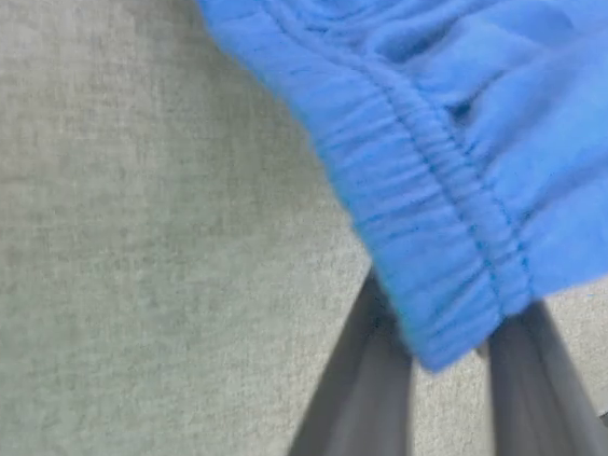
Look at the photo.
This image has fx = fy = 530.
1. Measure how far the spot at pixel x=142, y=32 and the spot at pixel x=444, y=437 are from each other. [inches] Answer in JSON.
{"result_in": 6.0}
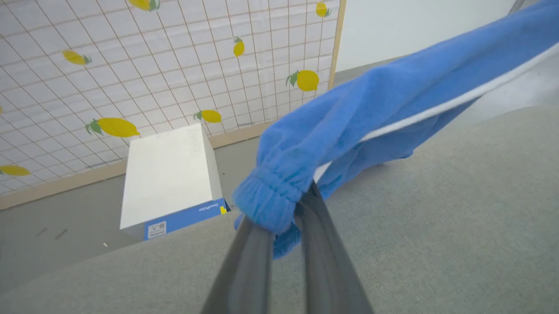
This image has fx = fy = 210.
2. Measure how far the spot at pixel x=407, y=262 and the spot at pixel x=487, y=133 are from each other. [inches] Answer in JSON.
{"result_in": 11.7}
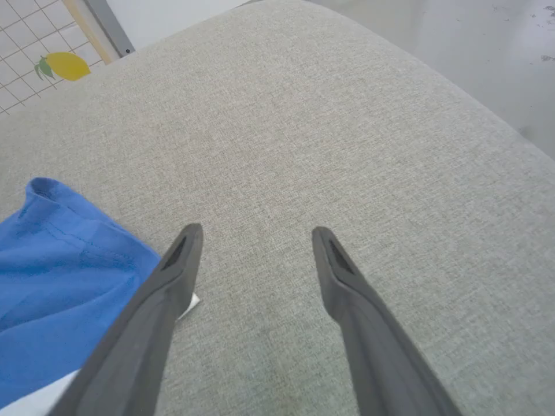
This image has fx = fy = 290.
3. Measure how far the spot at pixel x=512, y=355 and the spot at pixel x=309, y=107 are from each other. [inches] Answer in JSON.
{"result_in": 6.9}
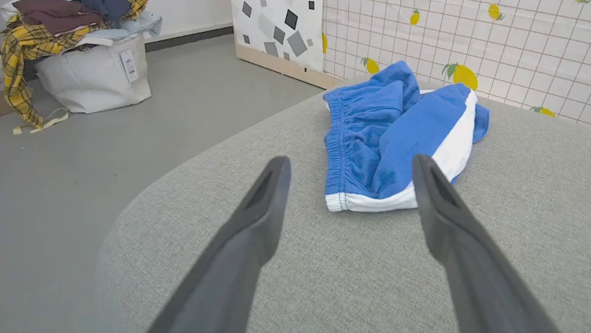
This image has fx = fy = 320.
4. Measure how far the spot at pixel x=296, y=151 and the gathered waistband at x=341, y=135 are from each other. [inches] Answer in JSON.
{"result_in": 2.7}
